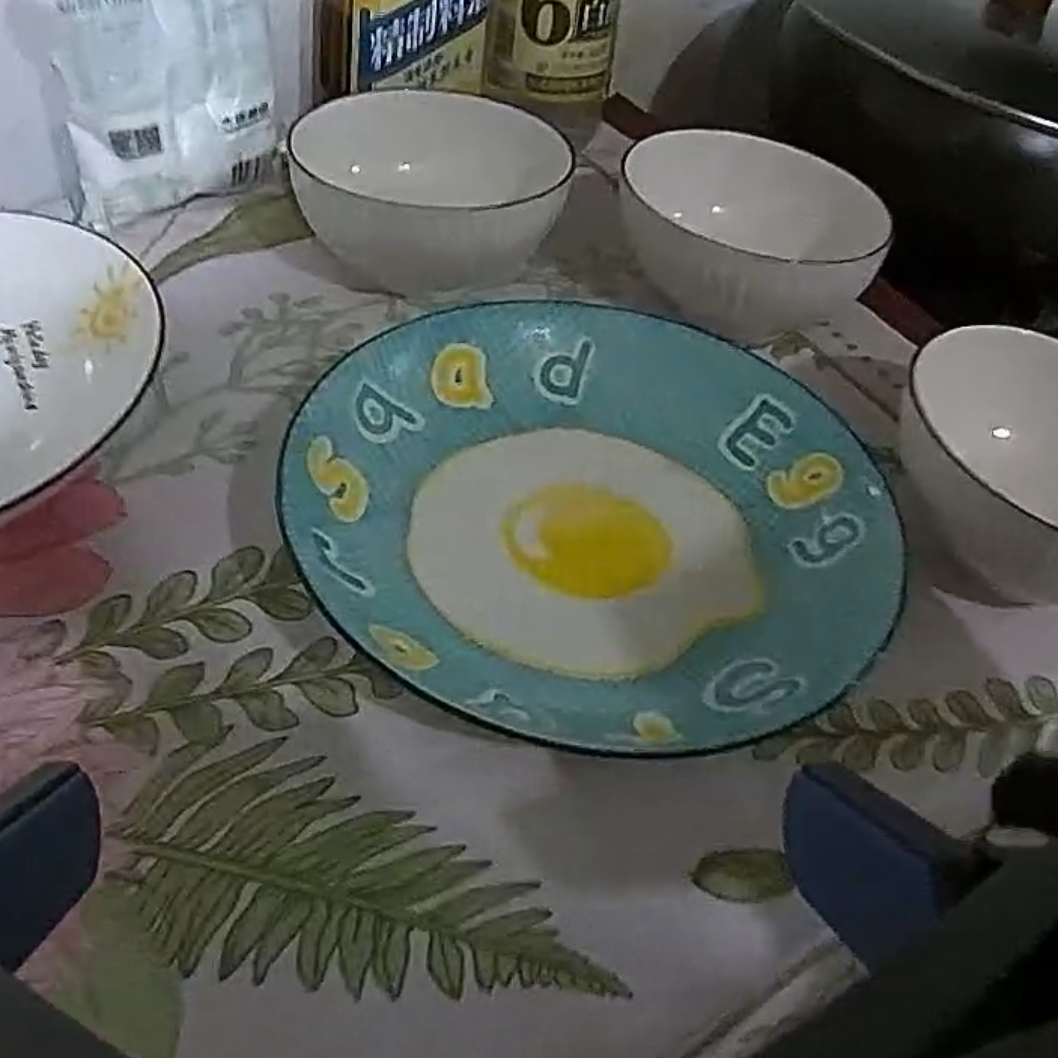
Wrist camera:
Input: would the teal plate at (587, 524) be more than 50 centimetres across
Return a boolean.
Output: False
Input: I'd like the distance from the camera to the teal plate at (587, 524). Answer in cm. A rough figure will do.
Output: 36
